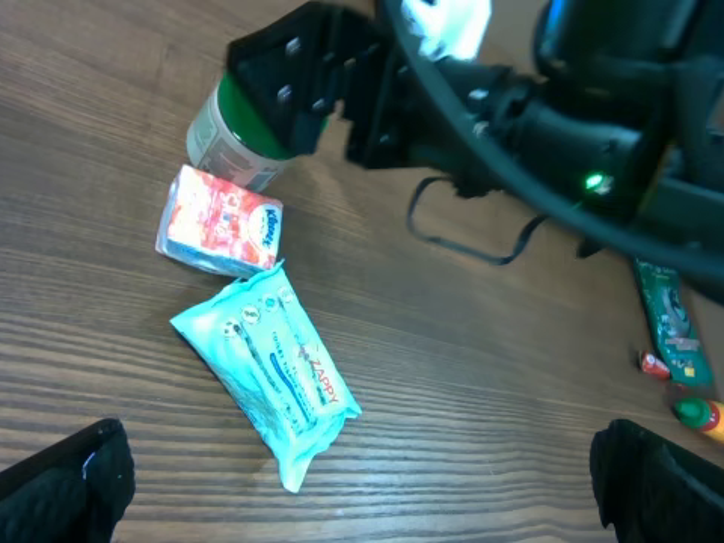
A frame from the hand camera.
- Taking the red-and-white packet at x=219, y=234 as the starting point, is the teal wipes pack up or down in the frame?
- down
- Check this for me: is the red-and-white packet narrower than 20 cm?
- yes
